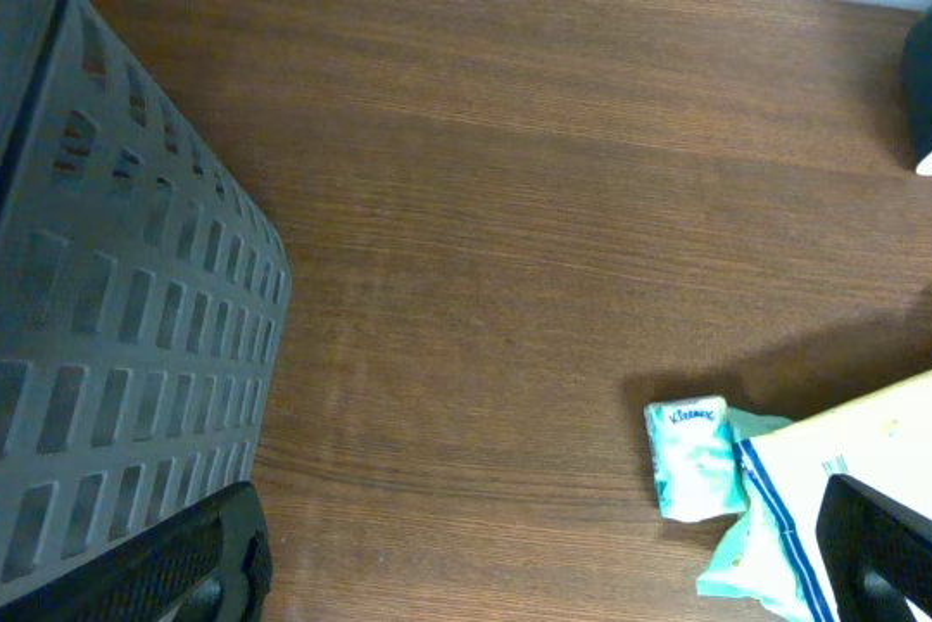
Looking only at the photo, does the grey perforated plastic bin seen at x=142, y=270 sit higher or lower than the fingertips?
higher

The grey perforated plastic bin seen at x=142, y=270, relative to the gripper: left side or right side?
left

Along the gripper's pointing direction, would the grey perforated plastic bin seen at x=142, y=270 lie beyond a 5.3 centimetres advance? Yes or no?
yes

